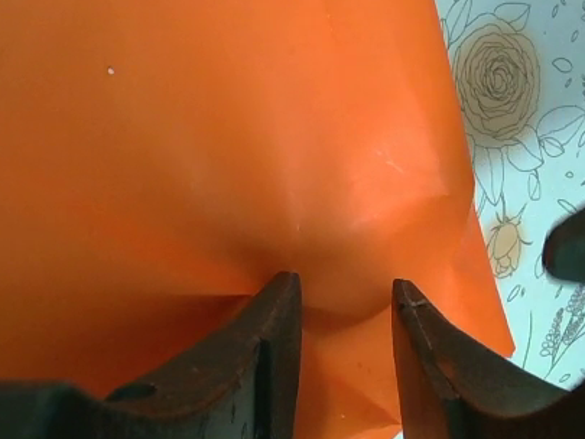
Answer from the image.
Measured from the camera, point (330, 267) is 16 cm away.
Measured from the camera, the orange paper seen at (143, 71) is 13 cm away.
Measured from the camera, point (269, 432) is 10 cm away.
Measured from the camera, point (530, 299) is 20 cm away.
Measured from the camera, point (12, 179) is 13 cm away.
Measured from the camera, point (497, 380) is 8 cm away.
